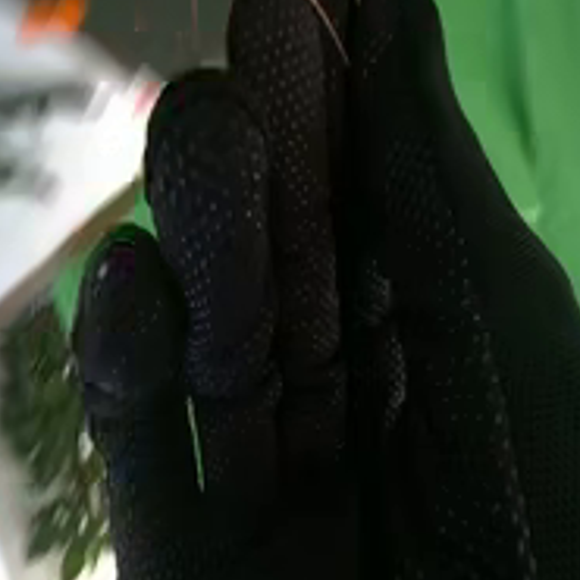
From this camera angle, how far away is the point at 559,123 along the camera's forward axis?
42.21 inches

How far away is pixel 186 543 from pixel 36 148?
231mm

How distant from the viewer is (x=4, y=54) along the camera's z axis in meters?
0.165

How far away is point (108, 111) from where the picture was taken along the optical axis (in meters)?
0.246

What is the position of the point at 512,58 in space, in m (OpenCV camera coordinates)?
(0.686, -0.403, 1.080)

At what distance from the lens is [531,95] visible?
1.078 metres

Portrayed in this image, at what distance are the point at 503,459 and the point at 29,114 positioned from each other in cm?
24.7

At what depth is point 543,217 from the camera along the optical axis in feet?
3.667

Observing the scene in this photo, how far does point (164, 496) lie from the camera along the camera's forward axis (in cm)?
7.4

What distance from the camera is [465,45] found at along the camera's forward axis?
1093 millimetres

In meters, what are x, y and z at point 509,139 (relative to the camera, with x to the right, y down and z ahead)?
(0.698, -0.270, 1.118)

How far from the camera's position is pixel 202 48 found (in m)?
0.263

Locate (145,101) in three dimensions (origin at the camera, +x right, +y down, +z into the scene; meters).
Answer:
(-0.110, -0.081, 0.268)

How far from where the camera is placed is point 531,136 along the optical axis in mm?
1099

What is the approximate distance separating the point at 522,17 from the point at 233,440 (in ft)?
4.272
